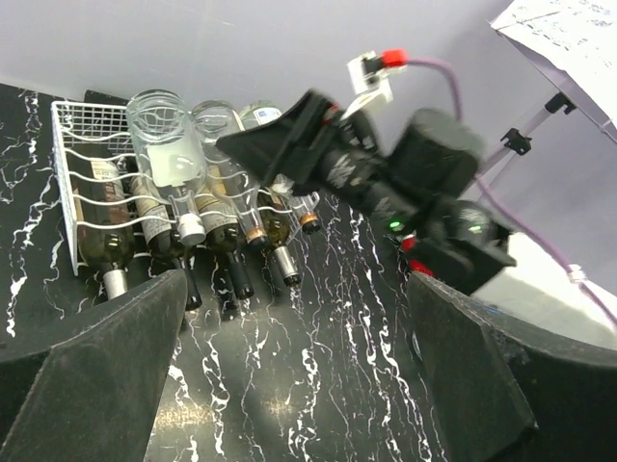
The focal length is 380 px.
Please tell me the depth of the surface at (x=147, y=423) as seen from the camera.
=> 11.3 centimetres
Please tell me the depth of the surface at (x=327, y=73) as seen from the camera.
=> 80.1 centimetres
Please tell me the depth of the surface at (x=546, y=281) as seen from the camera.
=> 33.1 centimetres
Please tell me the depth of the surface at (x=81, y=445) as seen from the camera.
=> 8.0 centimetres
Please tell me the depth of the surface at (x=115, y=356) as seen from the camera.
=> 9.2 centimetres
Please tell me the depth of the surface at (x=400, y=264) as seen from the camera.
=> 86.6 centimetres
